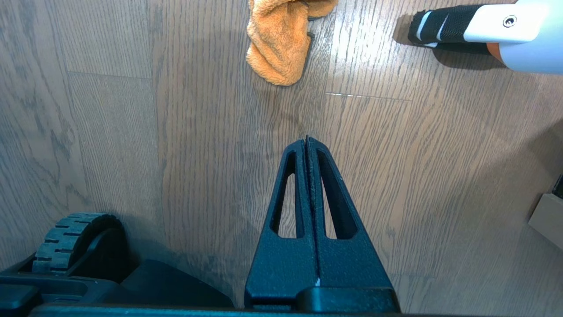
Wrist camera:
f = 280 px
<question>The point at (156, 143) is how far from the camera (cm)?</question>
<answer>44 cm</answer>
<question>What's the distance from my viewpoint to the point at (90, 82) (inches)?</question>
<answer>16 in</answer>
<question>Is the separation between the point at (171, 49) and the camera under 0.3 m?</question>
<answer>No</answer>
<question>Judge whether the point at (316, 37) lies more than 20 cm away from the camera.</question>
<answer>Yes</answer>
